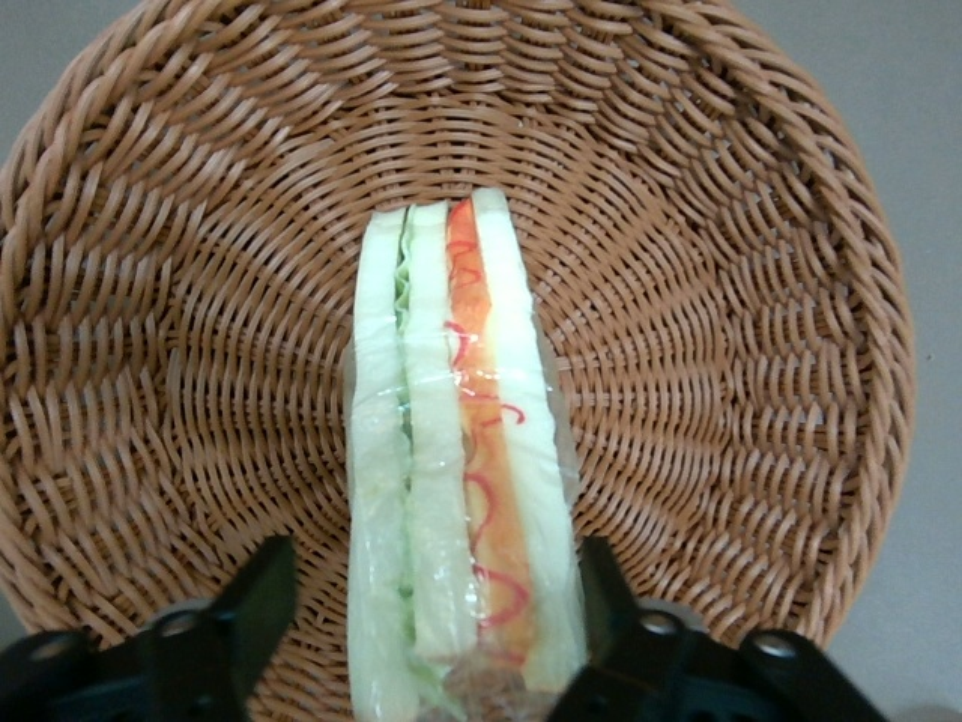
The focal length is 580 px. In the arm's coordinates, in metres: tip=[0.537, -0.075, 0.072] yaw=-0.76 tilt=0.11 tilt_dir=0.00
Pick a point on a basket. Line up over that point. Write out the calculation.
Basket: pixel (723, 303)
Spot straight below the gripper: (441, 555)
Gap right in the image ~ 0.110 m
Gap up in the image ~ 0.070 m
Image right, in the arm's axes = (cos(yaw), sin(yaw)) = (cos(-0.76), sin(-0.76)) = (0.725, -0.689)
Image up, in the arm's axes = (-sin(yaw), cos(yaw)) = (0.689, 0.725)
Move = gap right * image right + gap up * image up = 0.110 * (0.725, -0.689) + 0.070 * (0.689, 0.725) = (0.128, -0.025) m
New position = tip + move = (0.537, -0.075) + (0.128, -0.025) = (0.665, -0.100) m
Distance to move = sqrt(0.128**2 + (-0.025)**2) = 0.130 m
Lined up before moving (within 0.02 m)? 0.130 >= 0.02, so no
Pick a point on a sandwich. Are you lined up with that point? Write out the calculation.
Sandwich: pixel (460, 483)
Spot straight below the gripper: (441, 555)
Gap right in the image ~ 0.004 m
Gap up in the image ~ 0.029 m
Image right, in the arm's axes = (cos(yaw), sin(yaw)) = (cos(-0.76), sin(-0.76)) = (0.725, -0.689)
Image up, in the arm's axes = (-sin(yaw), cos(yaw)) = (0.689, 0.725)
Move = gap right * image right + gap up * image up = 0.004 * (0.725, -0.689) + 0.029 * (0.689, 0.725) = (0.023, 0.018) m
New position = tip + move = (0.537, -0.075) + (0.023, 0.018) = (0.560, -0.057) m
Distance to move = sqrt(0.023**2 + 0.018**2) = 0.029 m
Lined up (within 0.02 m)? 0.029 >= 0.02, so no
